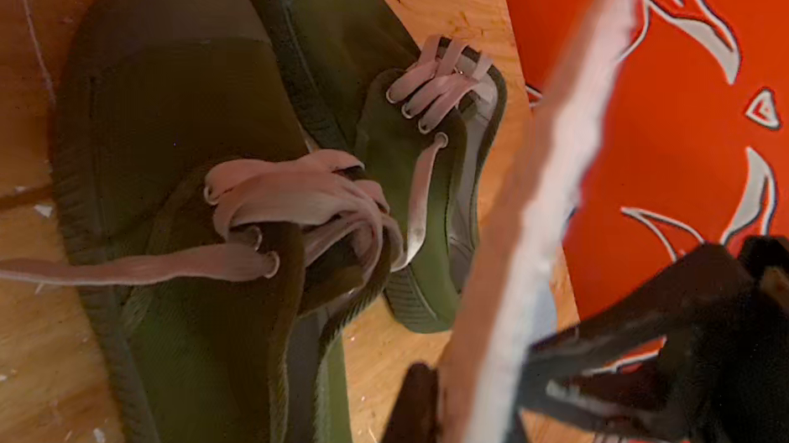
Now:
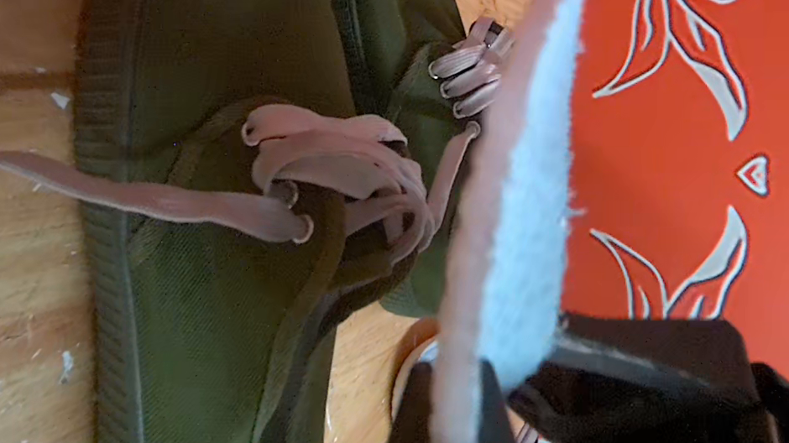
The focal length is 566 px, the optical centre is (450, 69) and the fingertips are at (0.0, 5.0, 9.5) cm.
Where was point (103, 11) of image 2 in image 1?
[62, 124]
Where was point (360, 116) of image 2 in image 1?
[313, 153]
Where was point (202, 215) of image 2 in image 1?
[172, 272]
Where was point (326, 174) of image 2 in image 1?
[279, 210]
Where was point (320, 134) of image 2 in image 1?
[265, 177]
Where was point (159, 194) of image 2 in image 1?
[133, 264]
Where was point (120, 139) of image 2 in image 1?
[95, 228]
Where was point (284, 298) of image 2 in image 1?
[266, 329]
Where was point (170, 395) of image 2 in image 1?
[188, 441]
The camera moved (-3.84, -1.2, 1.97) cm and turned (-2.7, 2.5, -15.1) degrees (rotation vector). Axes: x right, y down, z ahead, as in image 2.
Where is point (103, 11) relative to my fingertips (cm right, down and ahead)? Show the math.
Match in image 1: (62, 124)
Lens distortion: small
Corrected for the turn = (62, 124) rotated by (2.7, -2.5, 15.1) degrees = (27, -11)
Shift in x = 27 - 103 = -76 px
Pixels from centre = 27 - 450 = -423 px
Depth = (focal length * move right - pixels from centre * move ahead) / shift = (566 * (-3.84) - (-423) * 1.97) / (-76) = (-2173.44 - (-833.31)) / (-76) = -1340.13 / (-76) = 17.6 cm
Right of the camera = (x - centre x) * depth / focal length = (103 - 450) * 17.6 / 566 = -10.8 cm
Down from the camera = (y - centre y) * depth / focal length = (11 - 69) * 17.6 / 566 = -1.8 cm
From the fingertips = (right, down, depth) - fingertips = (-10.8, -1.8, 17.6) - (0.0, 5.0, 9.5) = (-10.8, -6.8, 8.1) cm
Between the fingers? no
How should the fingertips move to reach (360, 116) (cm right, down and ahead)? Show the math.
Match in image 1: (313, 153)
Lens distortion: small
Corrected for the turn = (313, 153) rotated by (2.7, -2.5, 15.1) degrees = (274, 85)
Shift in x = 274 - 360 = -86 px
Pixels from centre = 274 - 450 = -176 px
Depth = (focal length * move right - pixels from centre * move ahead) / shift = (566 * (-3.84) - (-176) * 1.97) / (-86) = (-2173.44 - (-346.72)) / (-86) = -1826.72 / (-86) = 21.2 cm
Right of the camera = (x - centre x) * depth / focal length = (360 - 450) * 21.2 / 566 = -3.4 cm
Down from the camera = (y - centre y) * depth / focal length = (116 - 69) * 21.2 / 566 = 1.8 cm
From the fingertips = (right, down, depth) - fingertips = (-3.4, 1.8, 21.2) - (0.0, 5.0, 9.5) = (-3.4, -3.2, 11.7) cm
Between the fingers? no
